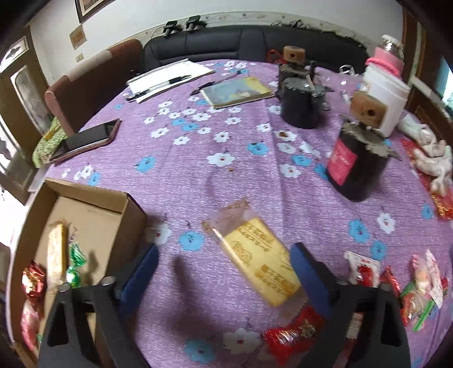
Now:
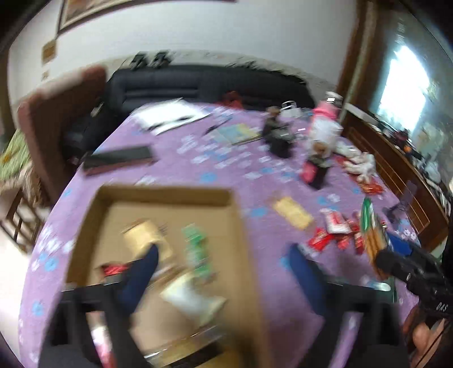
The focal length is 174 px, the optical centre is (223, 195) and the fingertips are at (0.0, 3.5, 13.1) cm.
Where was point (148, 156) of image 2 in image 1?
[104, 137]
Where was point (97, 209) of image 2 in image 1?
[41, 205]
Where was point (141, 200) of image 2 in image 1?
[71, 197]
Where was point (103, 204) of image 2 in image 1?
[48, 199]
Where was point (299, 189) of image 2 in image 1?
[316, 197]
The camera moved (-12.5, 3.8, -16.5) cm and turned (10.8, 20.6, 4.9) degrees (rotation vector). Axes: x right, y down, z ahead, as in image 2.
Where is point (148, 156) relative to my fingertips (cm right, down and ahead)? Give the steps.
Same point in image 1: (104, 137)
Lens distortion: too large to triangulate
Depth by eye ≈ 32.0 cm
Right of the camera ≈ -15.2 cm
Down from the camera ≈ -7.7 cm
From the fingertips = (right, down, depth) - fingertips = (-15.2, -7.7, 32.0) - (0.0, 3.5, 13.1) = (-15.2, -11.2, 18.9) cm
Between the fingers? no
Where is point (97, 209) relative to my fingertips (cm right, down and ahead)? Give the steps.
Same point in image 1: (41, 205)
Lens distortion: too large to triangulate
Depth by eye ≈ 20.3 cm
Right of the camera ≈ -18.2 cm
Down from the camera ≈ 2.0 cm
From the fingertips = (right, down, depth) - fingertips = (-18.2, 2.0, 20.3) - (0.0, 3.5, 13.1) = (-18.2, -1.5, 7.2) cm
Between the fingers? no
